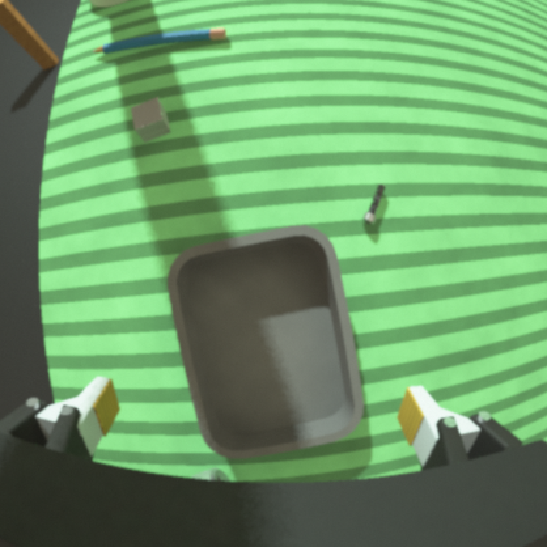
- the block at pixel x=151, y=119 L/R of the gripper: left
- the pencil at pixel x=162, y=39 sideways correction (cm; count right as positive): -9
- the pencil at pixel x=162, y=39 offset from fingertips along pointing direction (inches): 8
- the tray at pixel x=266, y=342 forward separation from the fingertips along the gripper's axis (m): 0.10
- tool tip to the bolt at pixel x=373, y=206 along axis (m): 0.13
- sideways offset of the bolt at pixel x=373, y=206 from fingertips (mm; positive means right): 78
